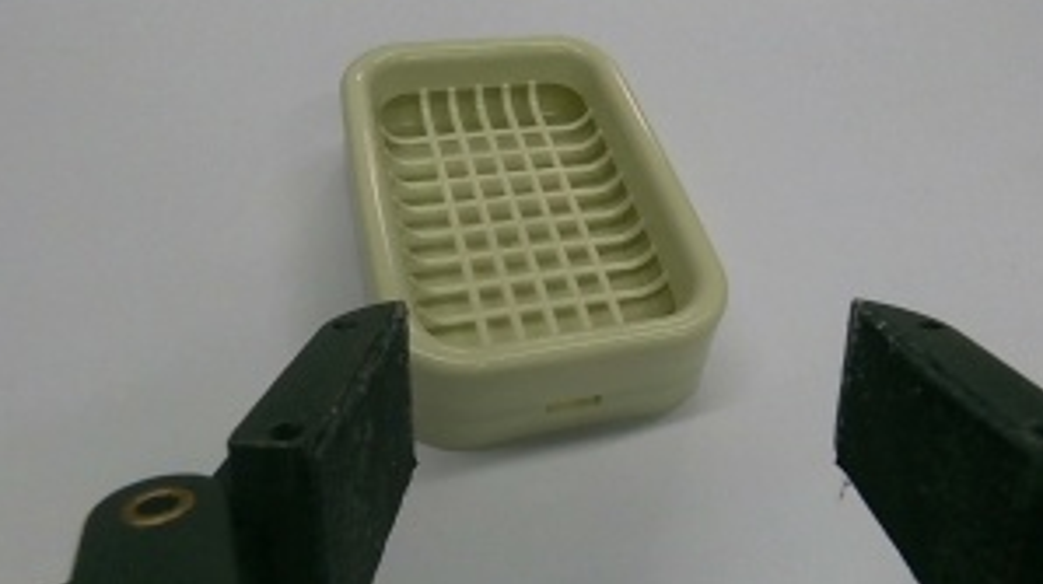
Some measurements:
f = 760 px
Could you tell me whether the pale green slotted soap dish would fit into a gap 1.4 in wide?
No.
